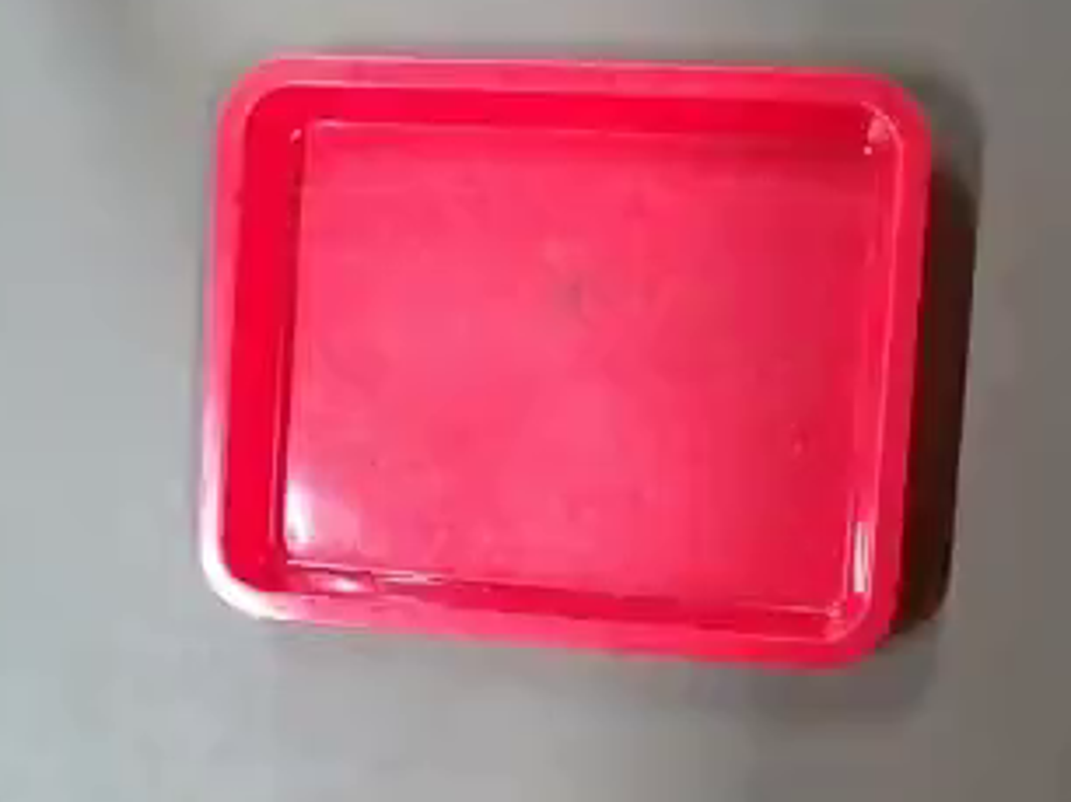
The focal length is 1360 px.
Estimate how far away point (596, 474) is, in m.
0.65
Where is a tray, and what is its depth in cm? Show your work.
Position in the image: (572, 351)
Edge pixels: (204, 330), (959, 377)
Span in the image = √((959 - 204)² + (377 - 330)²) = 756 px
True span ≈ 35.6 cm
Distance from the camera = focal length · true span / span in the image = 1360 · 35.6 / 756 = 64.0 cm
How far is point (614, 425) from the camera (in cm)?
64.4
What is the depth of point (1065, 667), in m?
0.62
